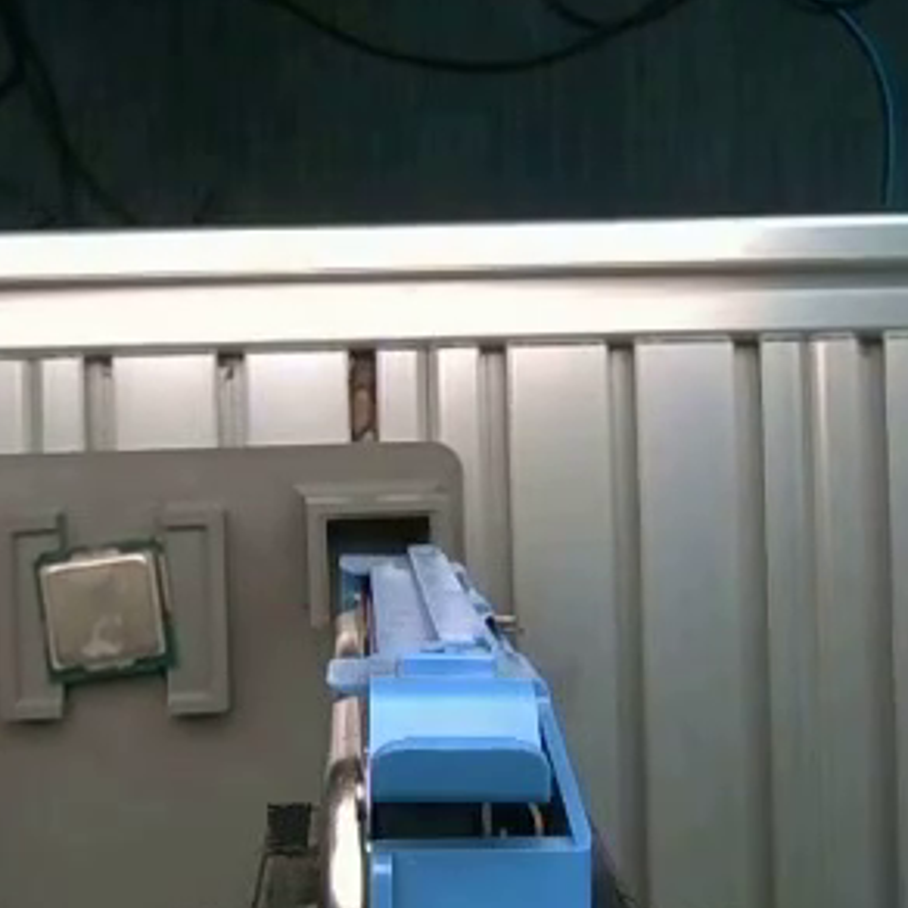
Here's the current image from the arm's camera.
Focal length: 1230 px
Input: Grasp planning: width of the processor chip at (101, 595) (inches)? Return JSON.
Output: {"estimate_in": 1.4}
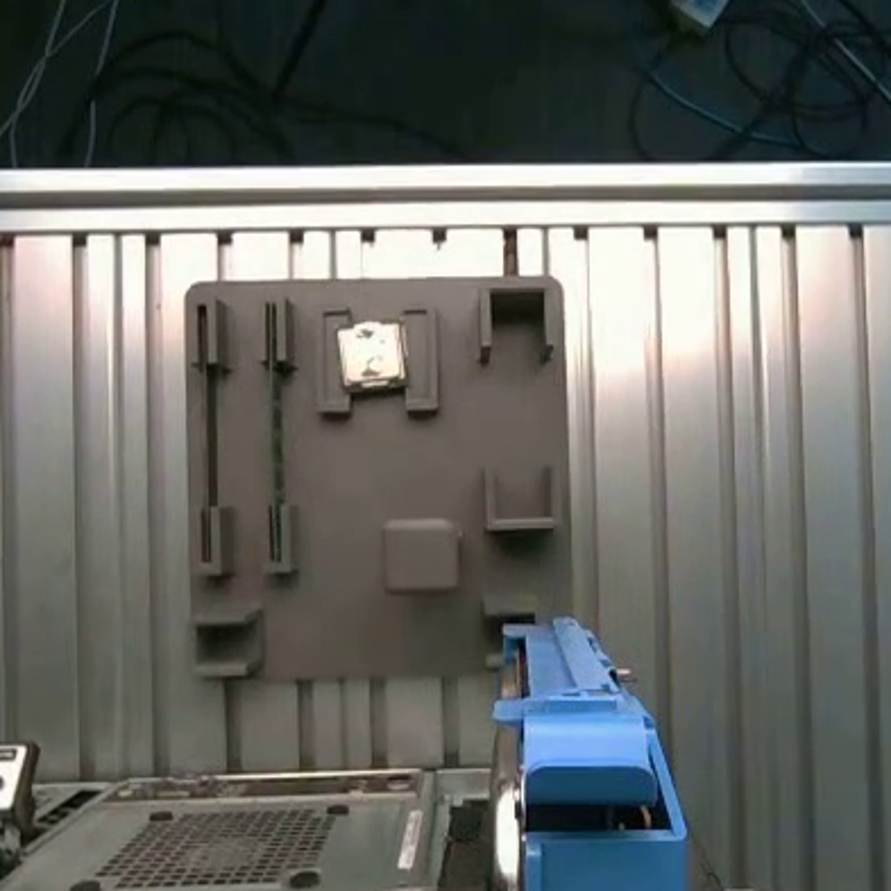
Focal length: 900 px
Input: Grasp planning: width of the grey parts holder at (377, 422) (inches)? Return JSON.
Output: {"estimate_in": 7.9}
